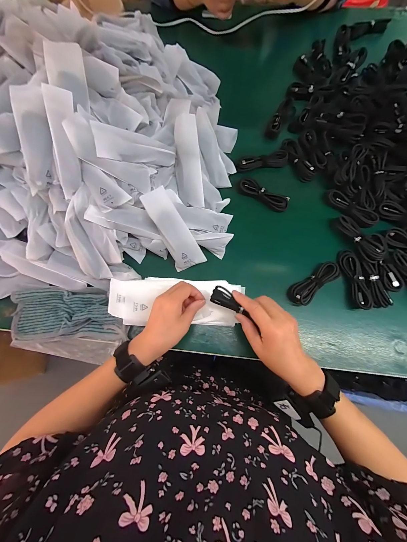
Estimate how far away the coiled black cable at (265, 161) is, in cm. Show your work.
Opposite edges: (236, 168), (288, 157)
True span ≈ 11.9 cm
Apparent span = √((288 − 236)² + (168 − 157)²) = 53 px
Focal length ≈ 220 px
Depth = focal length × true span ÷ apparent span = 220 × 11.9 ÷ 53 = 49.4 cm
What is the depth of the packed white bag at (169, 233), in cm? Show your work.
Opposite edges: (152, 190), (192, 265)
True span ≈ 15.8 cm
Apparent span = √((192 − 152)² + (265 − 190)²) = 85 px
Depth = focal length × true span ÷ apparent span = 220 × 15.8 ÷ 85 = 40.9 cm
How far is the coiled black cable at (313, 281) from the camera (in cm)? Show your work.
Opposite edges: (290, 301), (338, 266)
True span ≈ 11.2 cm
Apparent span = √((338 − 290)² + (301 − 266)²) = 59 px
Depth = focal length × true span ÷ apparent span = 220 × 11.2 ÷ 59 = 41.8 cm
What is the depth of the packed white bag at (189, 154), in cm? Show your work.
Opposite edges: (184, 113), (192, 206)
True span ≈ 17.9 cm
Apparent span = √((192 − 184)² + (206 − 113)²) = 93 px
Depth = focal length × true span ÷ apparent span = 220 × 17.9 ÷ 93 = 42.3 cm
